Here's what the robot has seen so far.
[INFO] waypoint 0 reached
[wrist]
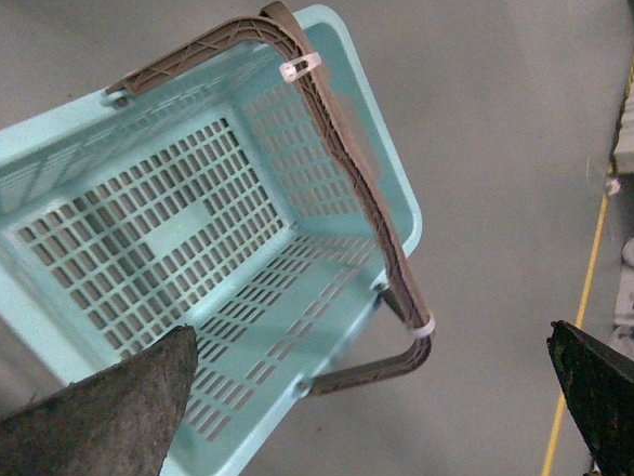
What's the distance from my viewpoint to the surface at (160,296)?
51 centimeters
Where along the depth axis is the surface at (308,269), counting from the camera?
56 centimeters
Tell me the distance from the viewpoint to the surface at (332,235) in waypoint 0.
61 centimeters
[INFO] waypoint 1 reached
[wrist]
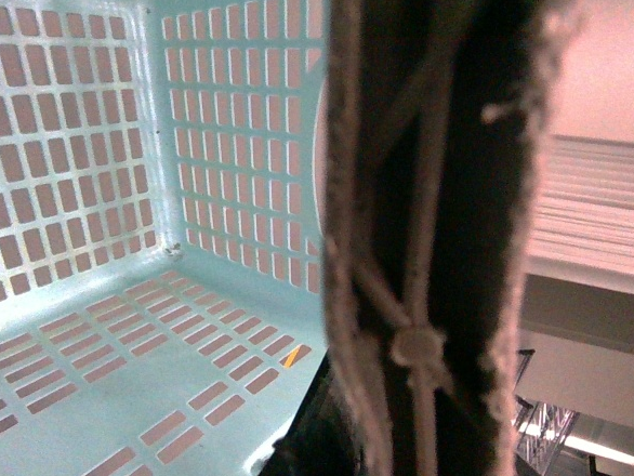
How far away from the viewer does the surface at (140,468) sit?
21 centimeters
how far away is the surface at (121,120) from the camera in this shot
30 centimeters
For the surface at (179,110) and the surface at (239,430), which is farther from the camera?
the surface at (179,110)
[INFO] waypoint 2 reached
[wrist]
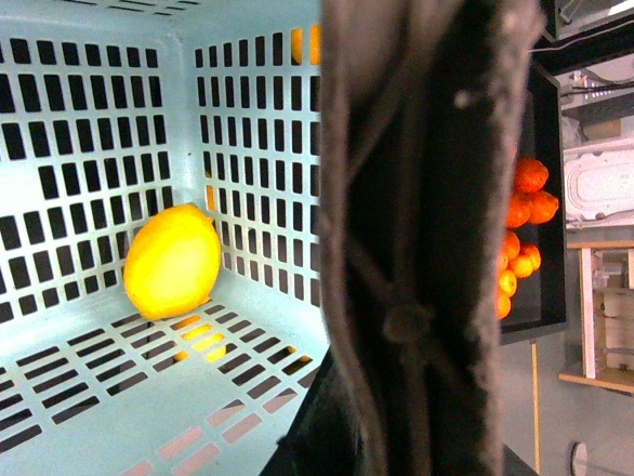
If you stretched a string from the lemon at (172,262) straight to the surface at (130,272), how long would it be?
3 centimeters
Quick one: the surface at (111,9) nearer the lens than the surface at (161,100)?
yes
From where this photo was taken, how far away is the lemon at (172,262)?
29 centimeters
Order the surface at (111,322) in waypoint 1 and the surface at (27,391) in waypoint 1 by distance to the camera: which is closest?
the surface at (27,391) in waypoint 1
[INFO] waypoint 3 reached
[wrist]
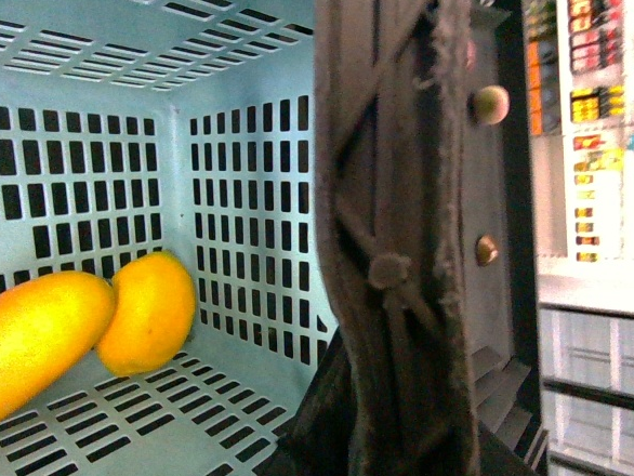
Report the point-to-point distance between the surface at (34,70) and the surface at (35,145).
4 centimeters
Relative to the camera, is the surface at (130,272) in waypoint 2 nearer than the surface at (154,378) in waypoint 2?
no
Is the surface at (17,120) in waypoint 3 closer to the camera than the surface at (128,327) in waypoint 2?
yes
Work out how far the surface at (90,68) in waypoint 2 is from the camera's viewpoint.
26 centimeters
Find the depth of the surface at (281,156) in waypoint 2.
27 centimeters
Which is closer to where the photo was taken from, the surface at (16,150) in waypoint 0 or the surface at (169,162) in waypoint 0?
the surface at (16,150) in waypoint 0
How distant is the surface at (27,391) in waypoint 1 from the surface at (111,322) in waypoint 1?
6 centimeters
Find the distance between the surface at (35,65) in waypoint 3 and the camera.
24 centimeters
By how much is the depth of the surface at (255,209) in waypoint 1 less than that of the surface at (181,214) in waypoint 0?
23 centimeters
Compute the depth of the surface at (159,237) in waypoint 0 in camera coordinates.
51 centimeters
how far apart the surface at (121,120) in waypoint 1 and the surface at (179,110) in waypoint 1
4 centimeters
